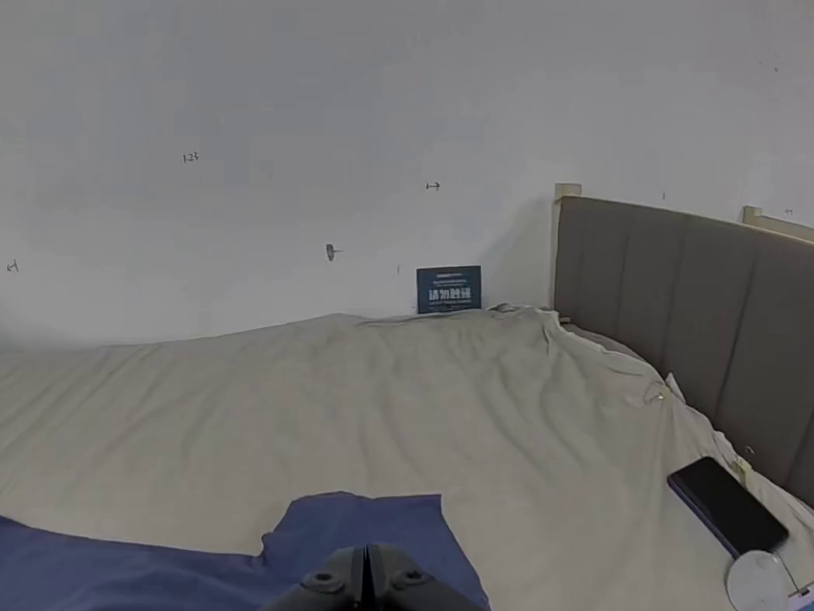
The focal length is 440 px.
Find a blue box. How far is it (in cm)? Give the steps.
Position in the image: (447, 290)
Opposite edges: (417, 291), (480, 288)
Span in the image = √((480 - 417)² + (291 - 288)²) = 63 px
Physical span ≈ 17.7 cm
Depth = focal length · physical span / span in the image = 440 · 17.7 / 63 = 123.6 cm
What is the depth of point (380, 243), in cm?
111.0
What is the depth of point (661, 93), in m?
0.974
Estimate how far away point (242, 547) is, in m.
0.426
